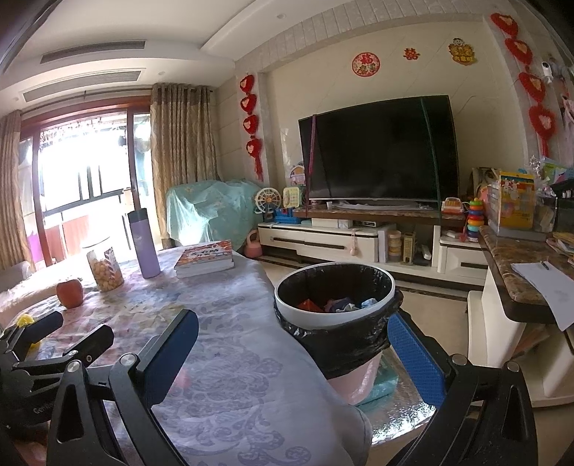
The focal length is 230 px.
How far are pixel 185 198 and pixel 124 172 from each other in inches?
71.61

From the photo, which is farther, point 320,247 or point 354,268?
point 320,247

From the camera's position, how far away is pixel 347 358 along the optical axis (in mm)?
256

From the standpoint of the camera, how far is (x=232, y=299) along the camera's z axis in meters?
0.379

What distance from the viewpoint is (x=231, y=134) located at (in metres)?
2.544

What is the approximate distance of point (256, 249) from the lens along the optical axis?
2.020 meters

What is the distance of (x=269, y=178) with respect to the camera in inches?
86.45

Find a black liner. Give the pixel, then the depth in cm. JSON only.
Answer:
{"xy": [335, 287], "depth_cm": 43.3}

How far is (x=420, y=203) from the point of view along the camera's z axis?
1.299 m

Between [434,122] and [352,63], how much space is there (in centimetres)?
88.8

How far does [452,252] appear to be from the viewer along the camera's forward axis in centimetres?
100.6

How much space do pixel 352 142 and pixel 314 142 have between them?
30.8cm

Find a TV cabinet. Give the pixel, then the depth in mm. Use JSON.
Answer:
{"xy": [361, 240], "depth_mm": 1400}

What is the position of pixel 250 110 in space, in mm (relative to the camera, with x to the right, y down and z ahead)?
(-377, -1267, 2094)

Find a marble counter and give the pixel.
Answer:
(513, 283)

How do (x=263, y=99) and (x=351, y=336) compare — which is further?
(x=263, y=99)

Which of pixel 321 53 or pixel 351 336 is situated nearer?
pixel 351 336

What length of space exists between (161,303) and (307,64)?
2166mm

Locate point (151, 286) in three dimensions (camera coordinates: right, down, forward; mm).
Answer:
(-328, 125, 473)

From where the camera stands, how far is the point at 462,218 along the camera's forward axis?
972 mm
